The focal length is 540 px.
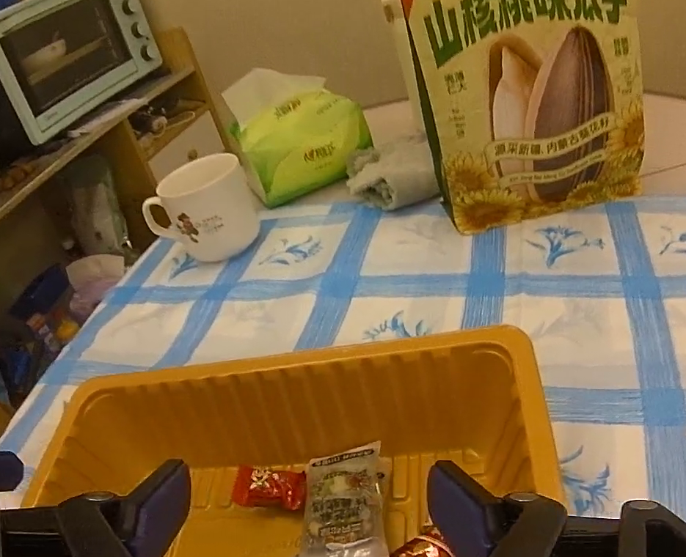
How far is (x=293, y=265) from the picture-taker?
0.491m

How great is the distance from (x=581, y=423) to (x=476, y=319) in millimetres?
114

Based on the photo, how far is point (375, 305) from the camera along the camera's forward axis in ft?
1.372

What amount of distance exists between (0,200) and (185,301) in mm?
577

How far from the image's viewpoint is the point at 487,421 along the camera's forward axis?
0.278m

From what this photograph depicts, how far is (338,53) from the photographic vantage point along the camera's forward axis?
117.1 centimetres

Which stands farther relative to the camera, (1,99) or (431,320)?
(1,99)

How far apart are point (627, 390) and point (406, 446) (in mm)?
140

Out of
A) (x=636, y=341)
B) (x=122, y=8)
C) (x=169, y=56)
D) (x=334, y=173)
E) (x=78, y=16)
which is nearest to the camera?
(x=636, y=341)

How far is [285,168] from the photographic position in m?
0.573

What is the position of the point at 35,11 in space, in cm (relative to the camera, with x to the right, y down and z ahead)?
(-60.8, -56.8, 89.8)

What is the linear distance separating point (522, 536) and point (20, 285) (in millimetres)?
1371

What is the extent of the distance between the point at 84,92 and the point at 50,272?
40.5cm

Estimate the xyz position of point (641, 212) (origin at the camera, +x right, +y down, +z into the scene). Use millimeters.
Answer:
(265, -65, 435)

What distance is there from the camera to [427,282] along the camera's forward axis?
425 mm

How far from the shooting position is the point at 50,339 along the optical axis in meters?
0.935

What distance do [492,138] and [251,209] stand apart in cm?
23.7

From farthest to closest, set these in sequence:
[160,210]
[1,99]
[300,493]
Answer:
[1,99], [160,210], [300,493]

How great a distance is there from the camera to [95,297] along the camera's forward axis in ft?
3.470

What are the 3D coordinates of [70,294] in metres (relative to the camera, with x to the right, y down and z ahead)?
(-0.579, 0.025, 1.069)

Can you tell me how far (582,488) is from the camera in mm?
256

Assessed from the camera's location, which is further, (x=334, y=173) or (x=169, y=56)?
(x=169, y=56)

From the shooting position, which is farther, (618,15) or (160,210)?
(160,210)
